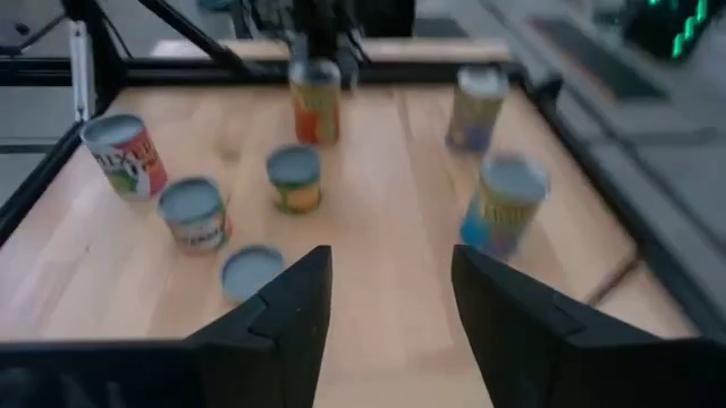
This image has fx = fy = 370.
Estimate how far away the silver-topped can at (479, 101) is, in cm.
50.3
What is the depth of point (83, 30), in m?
0.561
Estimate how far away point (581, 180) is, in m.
0.504
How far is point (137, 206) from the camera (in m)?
0.443
